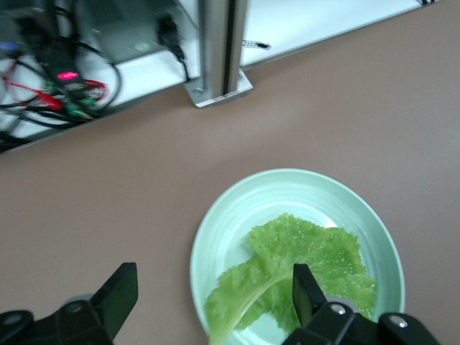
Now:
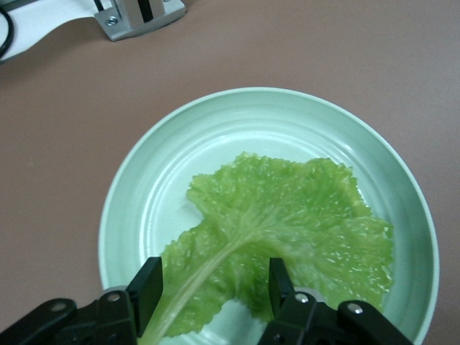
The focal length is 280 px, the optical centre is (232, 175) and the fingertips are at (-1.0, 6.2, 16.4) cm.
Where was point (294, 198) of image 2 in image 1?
[316, 254]
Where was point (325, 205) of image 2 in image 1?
[335, 260]
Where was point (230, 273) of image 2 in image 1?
[269, 297]
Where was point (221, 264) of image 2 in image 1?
[266, 290]
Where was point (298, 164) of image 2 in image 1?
[321, 228]
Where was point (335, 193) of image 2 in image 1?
[343, 252]
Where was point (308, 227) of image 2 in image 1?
[323, 274]
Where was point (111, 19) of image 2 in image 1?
[197, 90]
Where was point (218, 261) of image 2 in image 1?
[265, 289]
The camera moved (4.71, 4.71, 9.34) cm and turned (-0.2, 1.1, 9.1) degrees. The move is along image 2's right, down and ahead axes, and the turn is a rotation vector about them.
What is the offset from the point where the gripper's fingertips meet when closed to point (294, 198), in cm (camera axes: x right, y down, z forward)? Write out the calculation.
Match in image 1: (316, 254)
Lens distortion: small
Corrected for the turn = (316, 254) rotated by (0.2, -1.1, -9.1) degrees = (321, 239)
Parallax in y = 239 - 198 = 41 px
Pixels from centre = 239 - 175 = 64 px
Depth = (focal length × move down - pixels from centre × move ahead) / parallax = (280 × 4.71 - 64 × 9.34) / 41 = (1318.8 - 597.76) / 41 = 721.04 / 41 = 17.6 cm
Right of the camera = (x - centre x) × depth / focal length = (294 - 232) × 17.6 / 280 = 3.9 cm
Down from the camera = (y - centre y) × depth / focal length = (198 - 175) × 17.6 / 280 = 1.4 cm
Offset = (right, down, depth) - fingertips = (3.9, 1.4, 17.6) - (-1.0, 6.2, 16.4) = (4.9, -4.8, 1.2) cm
Between the fingers? no
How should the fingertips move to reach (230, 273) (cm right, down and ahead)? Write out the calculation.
Match in image 1: (269, 297)
Lens distortion: small
Corrected for the turn = (269, 297) rotated by (0.2, -1.1, -9.1) degrees = (282, 289)
Parallax in x = 282 - 230 = 52 px
Pixels from centre = 282 - 232 = 50 px
Depth = (focal length × move right - pixels from centre × move ahead) / parallax = (280 × 4.71 - 50 × 9.34) / 52 = (1318.8 - 467) / 52 = 851.8 / 52 = 16.4 cm
Right of the camera = (x - centre x) × depth / focal length = (230 - 232) × 16.4 / 280 = -0.1 cm
Down from the camera = (y - centre y) × depth / focal length = (273 - 175) × 16.4 / 280 = 5.7 cm
Offset = (right, down, depth) - fingertips = (-0.1, 5.7, 16.4) - (-1.0, 6.2, 16.4) = (0.9, -0.5, 0.0) cm
Between the fingers? yes
